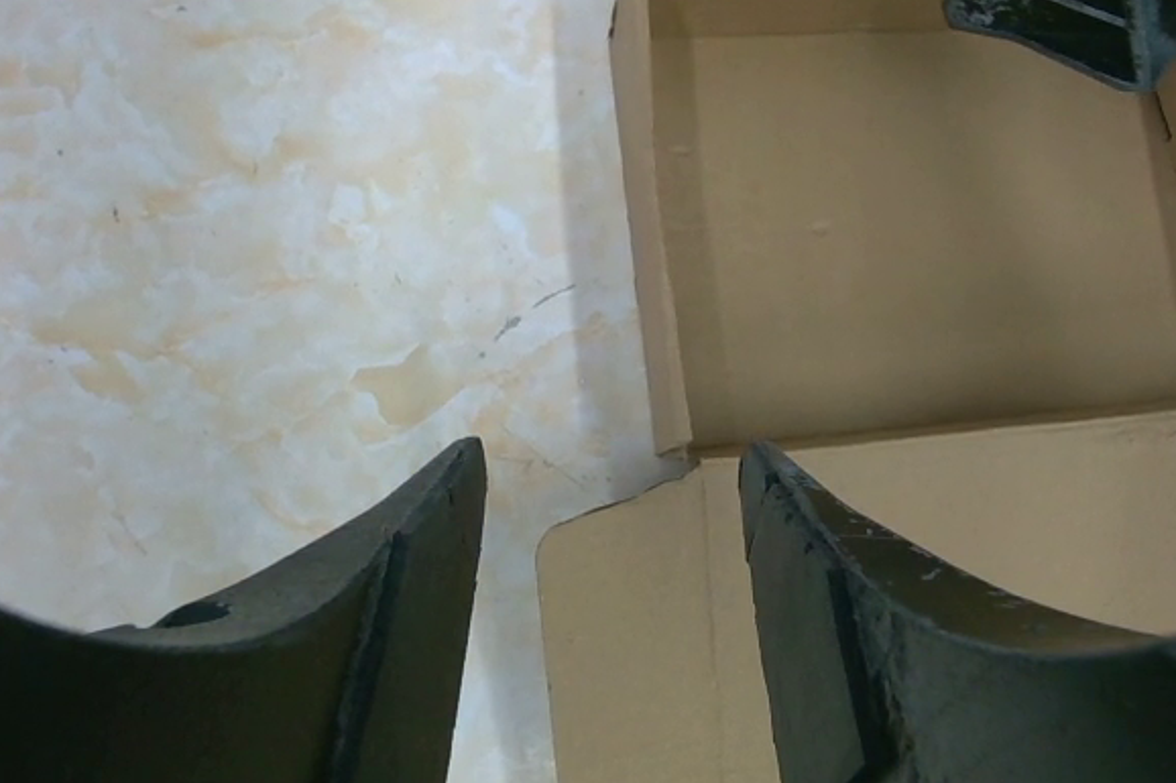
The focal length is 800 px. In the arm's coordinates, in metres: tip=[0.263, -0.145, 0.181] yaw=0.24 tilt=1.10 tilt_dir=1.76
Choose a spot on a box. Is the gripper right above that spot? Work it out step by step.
Box: at (938, 259)
Where the gripper would land: (585, 504)
Gap right in the picture: about 0.152 m
Gap up in the picture: about 0.104 m
Picture right, in the arm's axes = (cos(yaw), sin(yaw)) = (cos(0.24), sin(0.24)) = (0.971, 0.238)
Picture up, in the arm's axes = (-sin(yaw), cos(yaw)) = (-0.238, 0.971)
Move = gap right * picture right + gap up * picture up = 0.152 * (0.971, 0.238) + 0.104 * (-0.238, 0.971) = (0.123, 0.137) m
Target = tip + move = (0.263, -0.145) + (0.123, 0.137) = (0.386, -0.008) m
Distance to move = sqrt(0.123^2 + 0.137^2) = 0.184 m
Lined up (within 0.02 m)? 0.184 >= 0.02, so no
